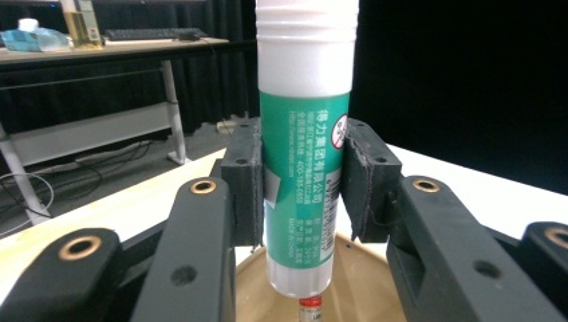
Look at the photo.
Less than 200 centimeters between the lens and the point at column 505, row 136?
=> Yes
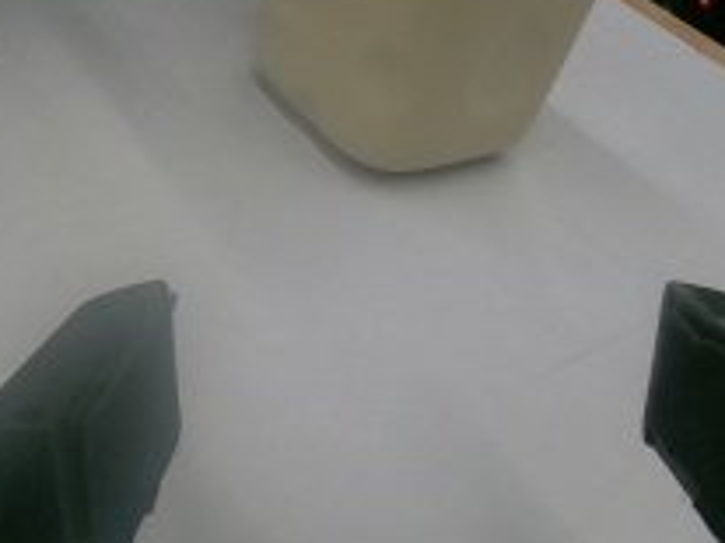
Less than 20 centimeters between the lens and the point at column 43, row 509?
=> Yes
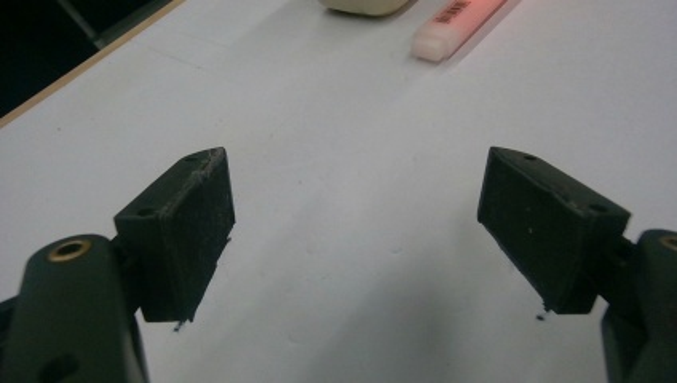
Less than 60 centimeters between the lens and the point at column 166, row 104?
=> Yes
